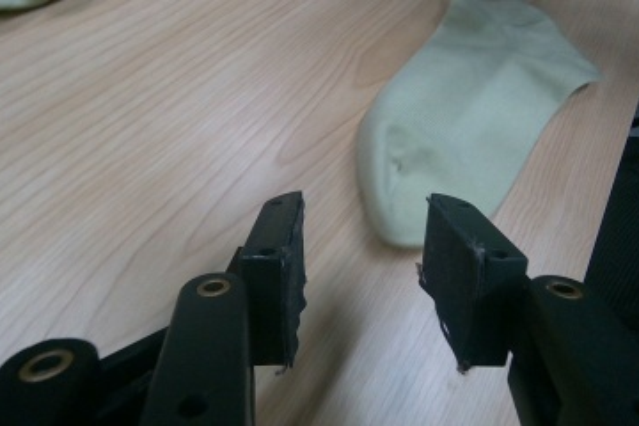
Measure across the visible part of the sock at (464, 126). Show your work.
Real size ≈ 7.1 cm
Edges: (397, 75), (518, 167)
Apparent size = √((518 - 397)² + (167 - 75)²) = 152 px
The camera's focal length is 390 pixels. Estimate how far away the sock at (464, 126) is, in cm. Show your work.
Depth = focal length · real size / apparent size = 390 · 7.1 / 152 = 18.2 cm
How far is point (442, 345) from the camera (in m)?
0.130
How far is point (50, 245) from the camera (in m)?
0.121
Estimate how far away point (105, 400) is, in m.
0.061
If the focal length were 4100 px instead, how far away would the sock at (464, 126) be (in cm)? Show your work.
Depth = focal length · real size / apparent size = 4100 · 7.1 / 152 = 191.5 cm
